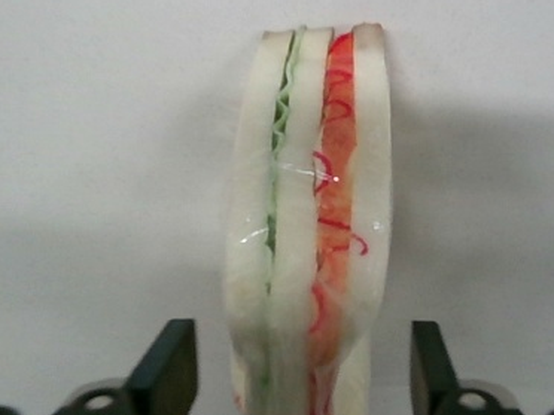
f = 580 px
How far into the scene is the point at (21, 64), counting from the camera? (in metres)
0.236 metres or so.
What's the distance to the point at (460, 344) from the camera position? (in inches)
Roughly 10.0 inches from the viewpoint.
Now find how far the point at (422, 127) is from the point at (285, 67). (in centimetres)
I'd say 6.3 centimetres.
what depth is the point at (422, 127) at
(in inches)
That's 8.8 inches.
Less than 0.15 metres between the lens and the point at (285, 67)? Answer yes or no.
No
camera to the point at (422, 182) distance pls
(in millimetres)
I'd say 231 millimetres.
